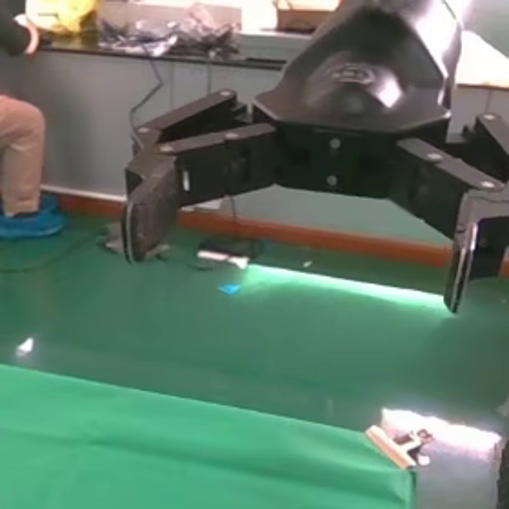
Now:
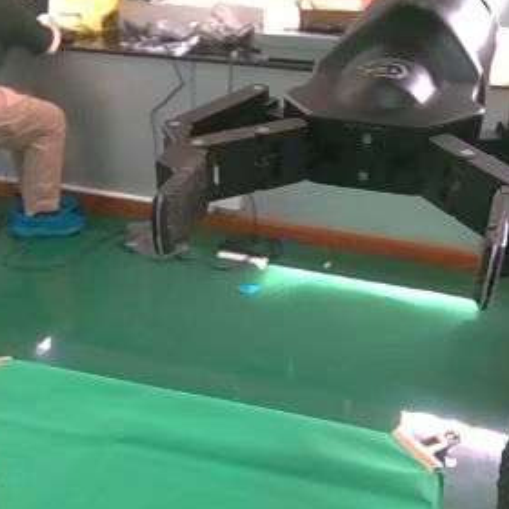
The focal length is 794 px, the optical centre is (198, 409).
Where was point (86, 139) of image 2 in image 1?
[65, 139]
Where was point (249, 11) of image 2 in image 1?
[227, 11]
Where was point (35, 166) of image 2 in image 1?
[14, 167]
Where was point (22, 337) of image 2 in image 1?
[2, 339]
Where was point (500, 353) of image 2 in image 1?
[478, 350]
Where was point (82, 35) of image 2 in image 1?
[60, 35]
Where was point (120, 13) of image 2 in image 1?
[98, 13]
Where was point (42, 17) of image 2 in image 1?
[20, 17]
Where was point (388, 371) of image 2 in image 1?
[366, 370]
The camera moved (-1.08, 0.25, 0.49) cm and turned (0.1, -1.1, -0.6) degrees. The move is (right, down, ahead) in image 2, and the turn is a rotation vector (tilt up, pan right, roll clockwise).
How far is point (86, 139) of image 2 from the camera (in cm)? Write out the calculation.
In image 1: (65, 139)
Lens distortion: small
Without the rotation = (65, 139) rotated by (-0.1, 1.1, 0.6) degrees = (84, 140)
Parallax in x = 84 - 86 = -2 px, too small to triangulate
Depth by eye ≈ 362.0 cm
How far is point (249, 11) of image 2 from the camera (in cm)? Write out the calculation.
In image 1: (227, 11)
Lens distortion: small
Without the rotation = (227, 11) rotated by (-0.1, 1.1, 0.6) degrees = (246, 13)
Parallax in x = 246 - 249 = -3 px, too small to triangulate
Depth by eye ≈ 338.0 cm
